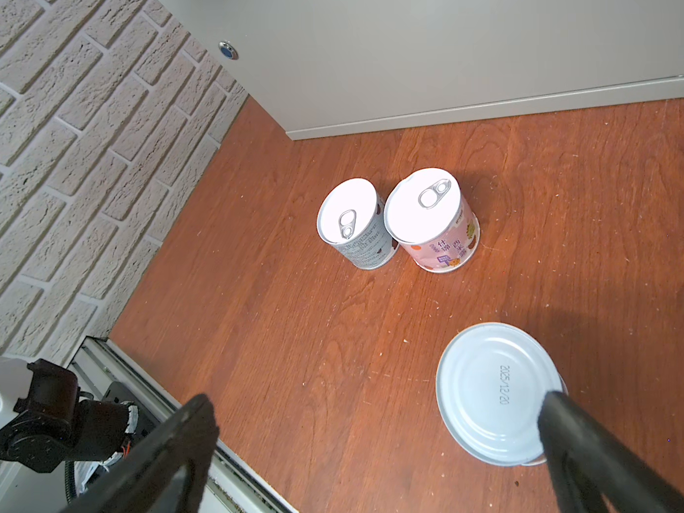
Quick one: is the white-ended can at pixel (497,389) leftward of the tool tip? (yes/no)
no
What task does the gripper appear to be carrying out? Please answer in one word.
Grasping
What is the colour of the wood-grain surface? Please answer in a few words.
Reddish brown
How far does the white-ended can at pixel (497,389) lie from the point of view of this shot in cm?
20.4 cm
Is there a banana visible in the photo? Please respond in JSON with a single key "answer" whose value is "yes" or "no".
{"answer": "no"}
